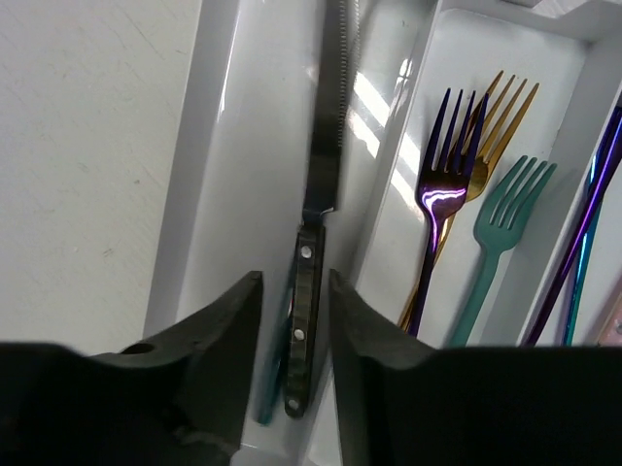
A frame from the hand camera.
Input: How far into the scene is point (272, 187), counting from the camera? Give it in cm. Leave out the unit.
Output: 20.1
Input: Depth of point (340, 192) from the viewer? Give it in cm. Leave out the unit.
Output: 19.8
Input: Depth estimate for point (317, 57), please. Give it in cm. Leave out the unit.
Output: 18.7
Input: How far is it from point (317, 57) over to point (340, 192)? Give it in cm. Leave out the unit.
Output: 6.7
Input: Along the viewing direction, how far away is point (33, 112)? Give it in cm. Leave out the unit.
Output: 20.5
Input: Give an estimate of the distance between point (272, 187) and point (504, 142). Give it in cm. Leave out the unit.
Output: 11.7
